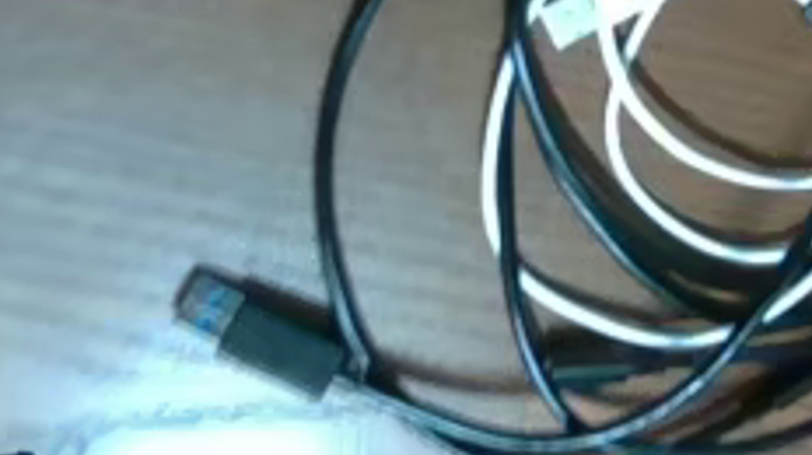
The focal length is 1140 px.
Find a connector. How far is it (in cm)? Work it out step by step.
Location: (274, 330)
Endpoints: (182, 285), (341, 365)
Span in pixels = √((341 − 182)² + (365 − 285)²) = 178 px
Physical span ≈ 4.2 cm
Distance from the camera = focal length × physical span ÷ span in pixels = 1140 × 4.2 ÷ 178 = 26.9 cm
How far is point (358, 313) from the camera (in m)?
0.276
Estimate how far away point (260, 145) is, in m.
0.264
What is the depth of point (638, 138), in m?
0.281
